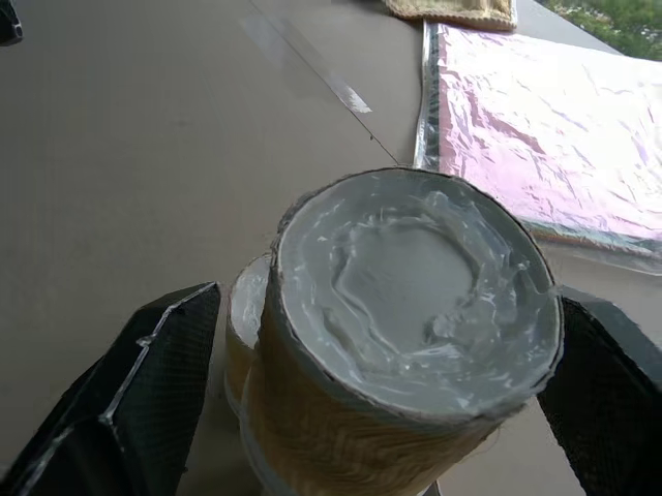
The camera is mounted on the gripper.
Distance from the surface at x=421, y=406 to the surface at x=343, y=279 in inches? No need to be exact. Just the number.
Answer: 1
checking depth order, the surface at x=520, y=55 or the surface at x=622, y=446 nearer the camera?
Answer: surface at x=622, y=446
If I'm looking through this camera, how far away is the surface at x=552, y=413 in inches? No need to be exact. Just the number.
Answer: 3
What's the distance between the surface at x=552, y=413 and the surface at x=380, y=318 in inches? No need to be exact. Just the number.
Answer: 2
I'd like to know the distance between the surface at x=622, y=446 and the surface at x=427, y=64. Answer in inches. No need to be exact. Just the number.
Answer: 15
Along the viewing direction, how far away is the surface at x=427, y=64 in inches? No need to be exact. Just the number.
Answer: 15
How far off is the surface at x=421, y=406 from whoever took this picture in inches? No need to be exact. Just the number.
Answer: 2
